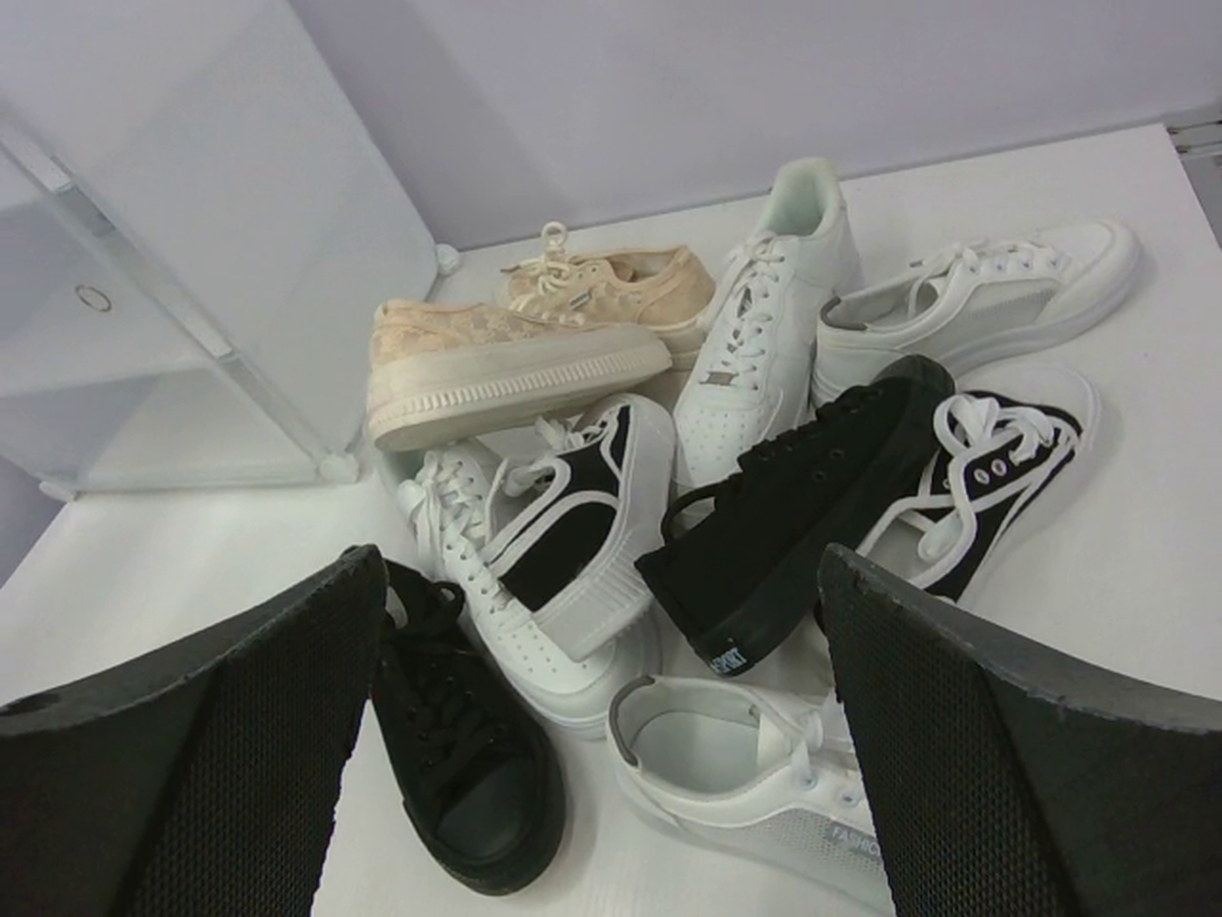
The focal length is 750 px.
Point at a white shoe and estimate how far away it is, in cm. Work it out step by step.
Pixel: (978, 304)
Edges: (817, 352), (1138, 254)
Size in the image = √((1138 − 817)² + (352 − 254)²) = 336 px
Real size ≈ 22.6 cm
Depth = focal length × real size ÷ size in the image = 750 × 22.6 ÷ 336 = 50.4 cm
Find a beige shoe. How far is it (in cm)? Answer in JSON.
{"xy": [461, 371], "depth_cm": 45.2}
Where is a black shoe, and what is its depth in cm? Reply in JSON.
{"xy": [736, 581], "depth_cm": 35.5}
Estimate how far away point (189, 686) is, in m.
0.081
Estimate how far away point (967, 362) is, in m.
0.506
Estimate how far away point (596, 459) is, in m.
0.435
